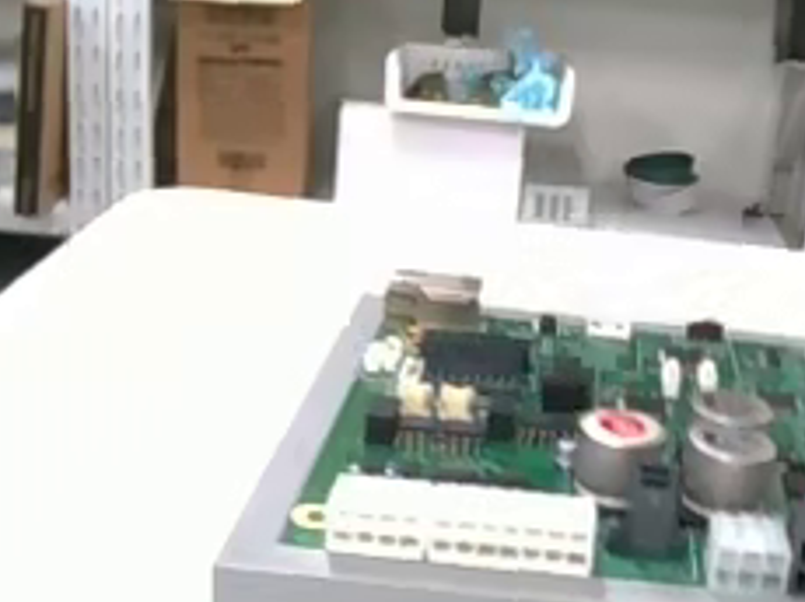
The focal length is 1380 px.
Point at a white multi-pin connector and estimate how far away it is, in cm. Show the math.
Pixel: (362, 516)
Opposite edges: (326, 512), (598, 539)
Span in the image = √((598 − 326)² + (539 − 512)²) = 273 px
Physical span ≈ 5.5 cm
Distance from the camera = focal length × physical span ÷ span in the image = 1380 × 5.5 ÷ 273 = 27.8 cm
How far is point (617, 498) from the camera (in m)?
0.295
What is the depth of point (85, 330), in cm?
76.2
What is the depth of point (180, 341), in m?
0.758
